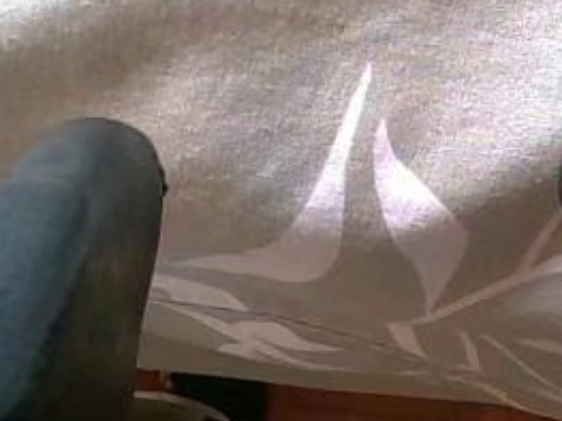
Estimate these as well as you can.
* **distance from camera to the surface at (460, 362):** 16 cm
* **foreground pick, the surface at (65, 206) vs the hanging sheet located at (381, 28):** the surface at (65, 206)
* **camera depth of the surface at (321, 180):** 13 cm
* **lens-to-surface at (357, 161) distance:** 13 cm
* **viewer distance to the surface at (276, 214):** 13 cm
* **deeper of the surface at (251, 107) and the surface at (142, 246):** the surface at (251, 107)
